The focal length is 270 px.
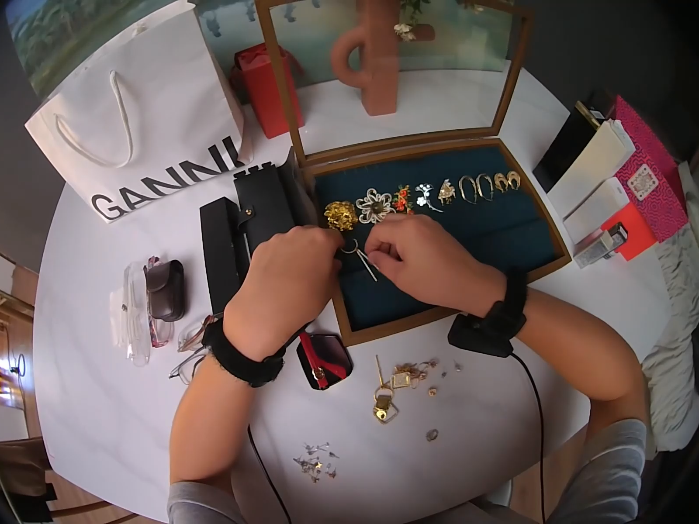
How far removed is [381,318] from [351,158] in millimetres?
233

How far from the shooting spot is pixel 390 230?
0.257 m

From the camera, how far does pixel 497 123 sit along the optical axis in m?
0.370

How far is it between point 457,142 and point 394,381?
0.368 meters

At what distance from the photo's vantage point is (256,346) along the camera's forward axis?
17.6 centimetres

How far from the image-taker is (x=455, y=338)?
0.252 meters

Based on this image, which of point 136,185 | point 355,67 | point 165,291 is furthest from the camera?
point 355,67

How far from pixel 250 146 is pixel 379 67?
0.273 metres

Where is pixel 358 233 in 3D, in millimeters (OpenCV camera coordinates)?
(11, -35, 336)

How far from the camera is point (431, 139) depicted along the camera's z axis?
37.7 cm

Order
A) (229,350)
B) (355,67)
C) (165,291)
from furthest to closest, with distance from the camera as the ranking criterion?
(355,67), (165,291), (229,350)

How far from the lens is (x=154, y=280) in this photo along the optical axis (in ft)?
0.969

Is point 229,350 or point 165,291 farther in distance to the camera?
point 165,291

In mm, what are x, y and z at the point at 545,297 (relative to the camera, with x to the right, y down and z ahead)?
(180, 33, 196)

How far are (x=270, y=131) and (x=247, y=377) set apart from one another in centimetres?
41.9

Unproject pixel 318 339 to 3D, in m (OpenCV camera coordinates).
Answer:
(-0.036, 0.091, 0.306)

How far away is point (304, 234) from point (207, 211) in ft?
0.695

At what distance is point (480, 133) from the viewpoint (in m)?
0.386

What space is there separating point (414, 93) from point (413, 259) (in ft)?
1.430

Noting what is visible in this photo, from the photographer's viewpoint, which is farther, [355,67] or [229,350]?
[355,67]

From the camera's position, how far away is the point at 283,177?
37.4 centimetres

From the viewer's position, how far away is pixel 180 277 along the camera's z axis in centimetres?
31.8

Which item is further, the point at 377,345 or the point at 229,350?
the point at 377,345
